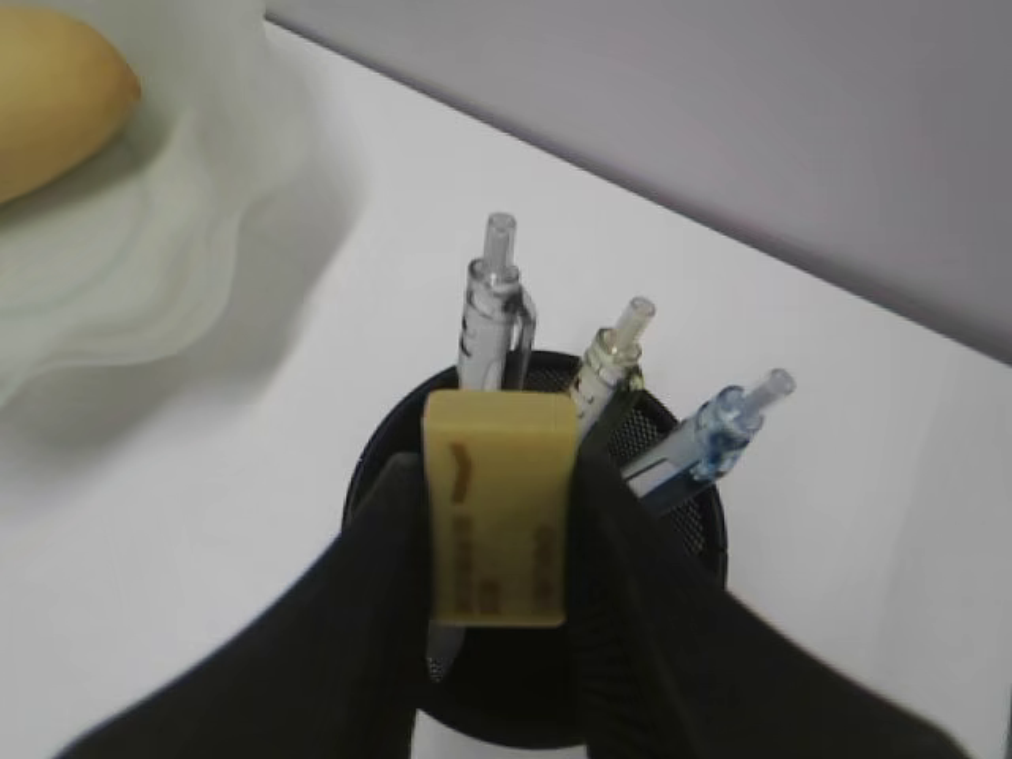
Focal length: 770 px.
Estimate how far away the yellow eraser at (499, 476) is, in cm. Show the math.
Actual size ≈ 3.4 cm
Opposite edges: (499, 392), (499, 625)
Apparent size = 625 - 392 = 233 px
Distance = focal length * actual size / apparent size = 770 * 3.4 / 233 = 11.2 cm
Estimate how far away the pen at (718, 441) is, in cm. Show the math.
Actual size ≈ 1.2 cm
Opposite edges: (696, 414), (735, 462)
Apparent size = sqrt((735 - 696)^2 + (462 - 414)^2) = 62 px
Distance = focal length * actual size / apparent size = 770 * 1.2 / 62 = 14.9 cm
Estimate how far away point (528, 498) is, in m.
0.11
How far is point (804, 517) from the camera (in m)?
0.27
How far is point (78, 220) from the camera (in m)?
0.28
